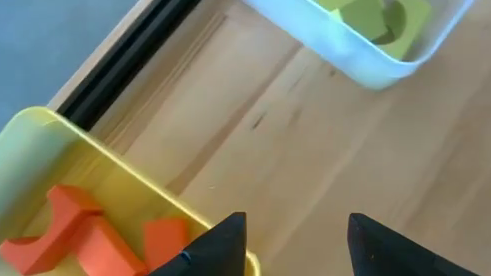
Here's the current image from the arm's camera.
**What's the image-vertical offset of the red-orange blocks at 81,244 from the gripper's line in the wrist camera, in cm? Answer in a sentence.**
The end-effector-frame vertical offset from the gripper line to the red-orange blocks at 81,244 comes out to 7.4 cm down.

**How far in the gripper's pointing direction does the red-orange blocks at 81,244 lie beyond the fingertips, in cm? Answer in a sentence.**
In the gripper's forward direction, the gap from the tips to the red-orange blocks at 81,244 measures 10.7 cm.

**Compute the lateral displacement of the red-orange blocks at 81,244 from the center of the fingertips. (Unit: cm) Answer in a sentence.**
Relative to the jaws, the side-to-side position of the red-orange blocks at 81,244 is 15.1 cm left.

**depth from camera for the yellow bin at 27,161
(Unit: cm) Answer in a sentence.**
By my estimate, the yellow bin at 27,161 is 23.2 cm from the camera.

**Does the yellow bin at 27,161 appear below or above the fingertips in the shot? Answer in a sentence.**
In the shot, the yellow bin at 27,161 is above the fingertips.

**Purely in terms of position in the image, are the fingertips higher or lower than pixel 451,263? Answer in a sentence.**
The fingertips are higher in the image.

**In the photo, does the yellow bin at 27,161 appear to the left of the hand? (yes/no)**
yes

